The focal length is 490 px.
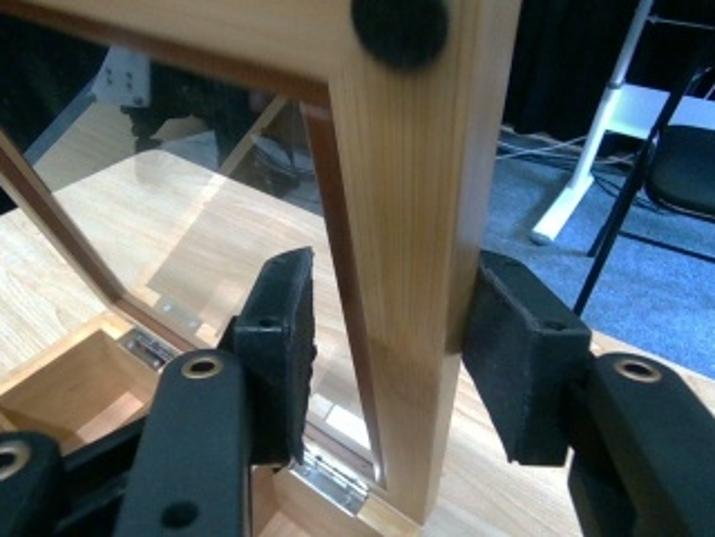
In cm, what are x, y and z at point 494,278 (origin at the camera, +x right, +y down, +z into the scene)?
(2.5, 0.2, 8.8)

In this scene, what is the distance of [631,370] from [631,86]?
1.717 m

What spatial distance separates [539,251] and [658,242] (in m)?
0.306

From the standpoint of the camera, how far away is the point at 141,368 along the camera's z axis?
28.6cm

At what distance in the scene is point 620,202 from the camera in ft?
3.560

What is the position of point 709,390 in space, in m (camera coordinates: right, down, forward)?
(0.263, 0.091, 0.371)

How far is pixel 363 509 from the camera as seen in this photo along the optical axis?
0.718 feet

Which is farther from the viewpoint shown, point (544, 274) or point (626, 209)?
point (544, 274)

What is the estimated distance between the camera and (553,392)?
7.6 cm

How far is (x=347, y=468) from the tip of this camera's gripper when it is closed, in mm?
148

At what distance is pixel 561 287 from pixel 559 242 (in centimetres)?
21.0

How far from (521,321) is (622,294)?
144.6 centimetres

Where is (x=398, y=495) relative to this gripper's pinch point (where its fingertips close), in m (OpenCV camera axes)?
(0.012, 0.087, 0.088)

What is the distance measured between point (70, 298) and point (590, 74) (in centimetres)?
193.7

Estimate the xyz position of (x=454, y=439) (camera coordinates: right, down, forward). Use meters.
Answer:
(0.065, 0.115, 0.329)

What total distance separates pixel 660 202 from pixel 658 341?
0.427 meters

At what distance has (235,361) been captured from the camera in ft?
0.227

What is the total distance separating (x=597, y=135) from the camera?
1.522 meters

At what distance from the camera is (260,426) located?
7.6 centimetres

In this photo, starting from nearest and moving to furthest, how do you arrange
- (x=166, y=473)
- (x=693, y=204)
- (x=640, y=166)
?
1. (x=166, y=473)
2. (x=693, y=204)
3. (x=640, y=166)

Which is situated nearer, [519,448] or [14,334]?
[519,448]

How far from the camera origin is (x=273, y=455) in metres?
0.078

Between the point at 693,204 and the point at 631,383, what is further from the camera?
the point at 693,204

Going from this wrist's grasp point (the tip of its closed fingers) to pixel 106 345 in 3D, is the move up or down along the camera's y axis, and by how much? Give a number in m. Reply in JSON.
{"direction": "down", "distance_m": 0.042}

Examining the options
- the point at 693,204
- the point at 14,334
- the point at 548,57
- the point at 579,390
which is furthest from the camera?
the point at 548,57

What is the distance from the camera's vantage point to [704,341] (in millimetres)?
1226

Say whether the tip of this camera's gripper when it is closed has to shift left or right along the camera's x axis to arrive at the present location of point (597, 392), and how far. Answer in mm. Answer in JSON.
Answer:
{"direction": "right", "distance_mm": 28}
